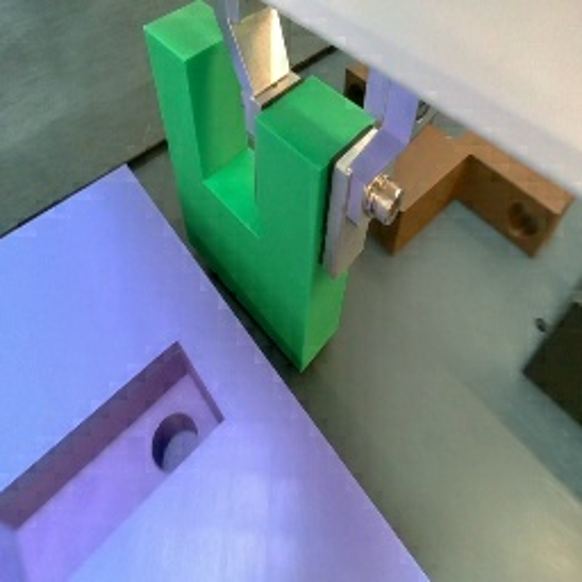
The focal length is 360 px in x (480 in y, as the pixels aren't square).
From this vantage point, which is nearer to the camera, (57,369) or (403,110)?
(403,110)

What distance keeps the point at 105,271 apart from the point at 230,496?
98 mm

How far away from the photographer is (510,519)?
0.16 m

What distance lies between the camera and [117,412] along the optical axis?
5.48 inches

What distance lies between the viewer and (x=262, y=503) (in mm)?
114

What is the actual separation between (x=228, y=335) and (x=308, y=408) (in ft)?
0.21

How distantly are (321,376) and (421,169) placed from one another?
12.2 centimetres

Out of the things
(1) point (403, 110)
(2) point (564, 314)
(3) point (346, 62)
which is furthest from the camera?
(3) point (346, 62)

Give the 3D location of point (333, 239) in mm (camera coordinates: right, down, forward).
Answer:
(18, -15, 129)

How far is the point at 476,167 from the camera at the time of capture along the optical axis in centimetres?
23.8

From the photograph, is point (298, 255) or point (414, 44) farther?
point (298, 255)

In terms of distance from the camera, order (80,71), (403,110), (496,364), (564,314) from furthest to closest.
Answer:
(80,71)
(496,364)
(564,314)
(403,110)

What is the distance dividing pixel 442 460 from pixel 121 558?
0.14m

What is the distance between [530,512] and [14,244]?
26.0 centimetres

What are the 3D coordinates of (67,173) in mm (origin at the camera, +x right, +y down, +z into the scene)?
(-160, -66, 260)

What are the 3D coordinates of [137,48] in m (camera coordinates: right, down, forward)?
(-0.116, -0.145, 0.279)

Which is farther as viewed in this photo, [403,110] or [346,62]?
[346,62]

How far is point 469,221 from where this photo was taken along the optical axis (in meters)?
0.25

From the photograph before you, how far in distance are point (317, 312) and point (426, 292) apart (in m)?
0.09

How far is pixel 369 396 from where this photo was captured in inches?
7.42

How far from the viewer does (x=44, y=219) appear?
0.18 m

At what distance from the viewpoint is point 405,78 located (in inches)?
2.73

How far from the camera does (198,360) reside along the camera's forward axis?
13.9 centimetres
